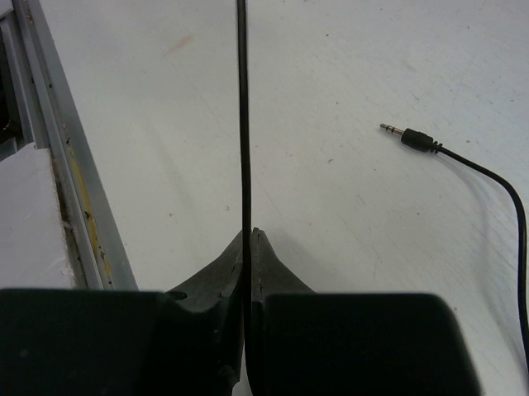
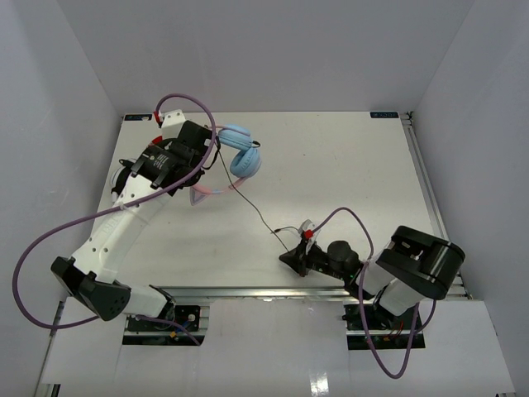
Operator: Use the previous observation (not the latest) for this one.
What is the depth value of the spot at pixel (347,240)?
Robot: The depth is 6.5 inches.
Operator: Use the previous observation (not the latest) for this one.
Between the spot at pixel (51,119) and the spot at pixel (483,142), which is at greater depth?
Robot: The spot at pixel (51,119), I'd say.
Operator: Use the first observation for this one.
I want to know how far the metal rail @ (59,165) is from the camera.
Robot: Around 10.3 inches.
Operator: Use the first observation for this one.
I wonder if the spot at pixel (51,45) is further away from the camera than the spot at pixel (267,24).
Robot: yes
